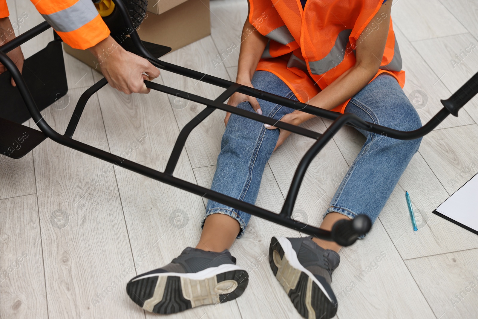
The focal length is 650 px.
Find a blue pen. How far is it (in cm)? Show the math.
Position in the image: (411, 211)
Edge pixels: (406, 192), (416, 231)
Size in pixels = √((416 − 406)² + (231 − 192)²) = 40 px
Real size ≈ 10.4 cm
Depth = focal length × real size / size in pixels = 650 × 10.4 / 40 = 169.0 cm
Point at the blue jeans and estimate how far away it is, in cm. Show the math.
Position in the image: (359, 176)
Edge pixels: (218, 164), (420, 139)
Size in pixels = √((420 − 218)² + (164 − 139)²) = 204 px
Real size ≈ 50.7 cm
Depth = focal length × real size / size in pixels = 650 × 50.7 / 204 = 161.5 cm
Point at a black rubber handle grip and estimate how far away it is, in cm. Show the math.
Position in the image: (350, 229)
Edge pixels: (332, 238), (370, 220)
Size in pixels = √((370 − 332)² + (238 − 220)²) = 42 px
Real size ≈ 7.8 cm
Depth = focal length × real size / size in pixels = 650 × 7.8 / 42 = 120.7 cm
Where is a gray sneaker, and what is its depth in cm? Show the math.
Position in the image: (189, 282)
Edge pixels: (128, 294), (246, 272)
Size in pixels = √((246 − 128)² + (294 − 272)²) = 120 px
Real size ≈ 26.2 cm
Depth = focal length × real size / size in pixels = 650 × 26.2 / 120 = 141.9 cm
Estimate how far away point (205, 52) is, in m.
2.234
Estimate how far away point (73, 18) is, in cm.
134.6
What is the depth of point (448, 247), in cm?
162.0
